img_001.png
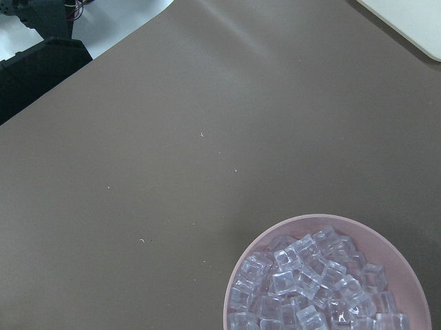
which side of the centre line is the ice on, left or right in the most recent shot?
right

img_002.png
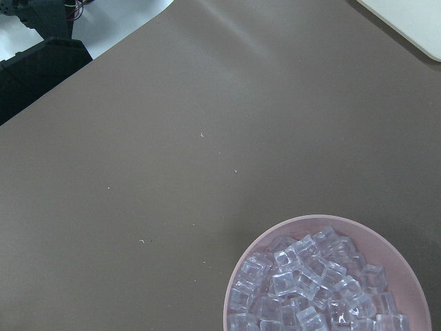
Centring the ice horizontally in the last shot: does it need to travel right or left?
left

